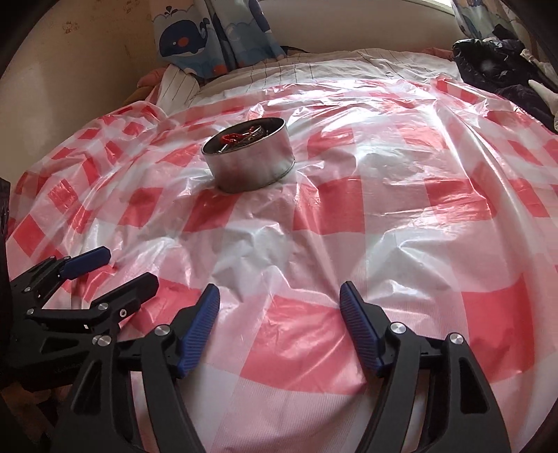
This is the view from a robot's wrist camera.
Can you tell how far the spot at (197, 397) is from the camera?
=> 7.6 cm.
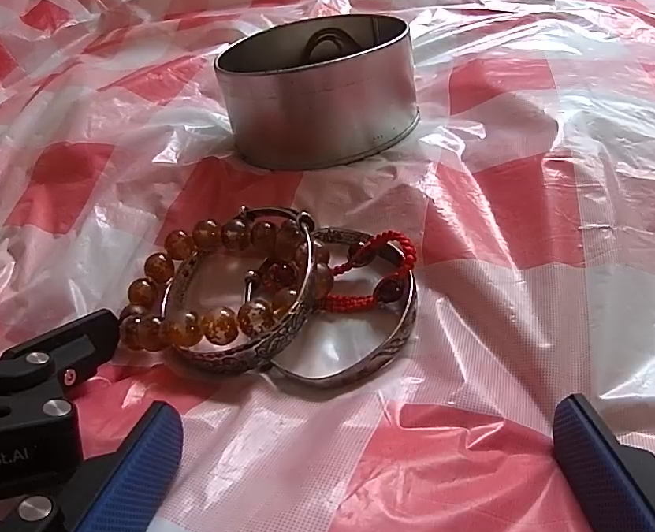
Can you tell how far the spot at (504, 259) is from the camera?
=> 14.6 cm.
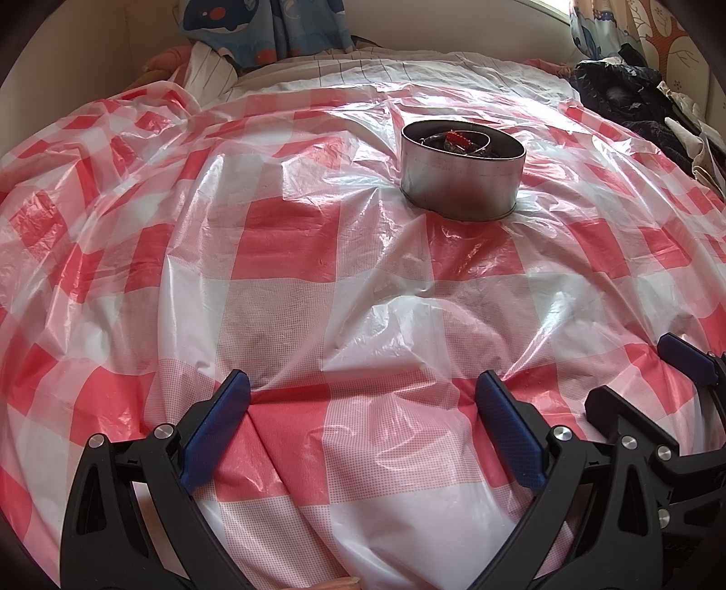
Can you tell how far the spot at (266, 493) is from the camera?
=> 7.1 cm.
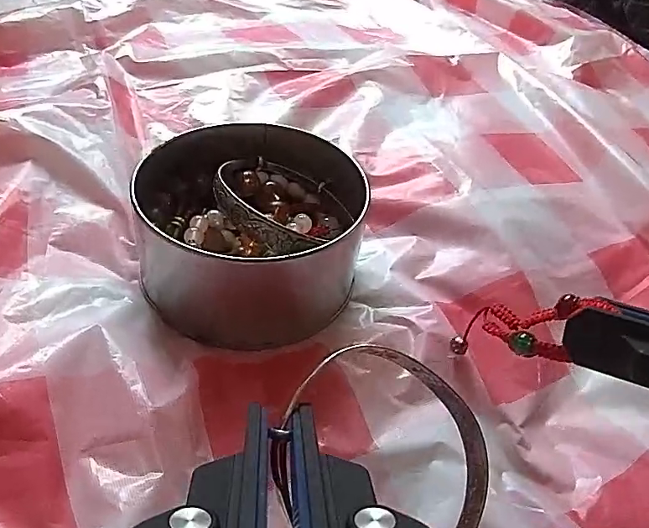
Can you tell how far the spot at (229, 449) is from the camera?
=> 16.1 cm.
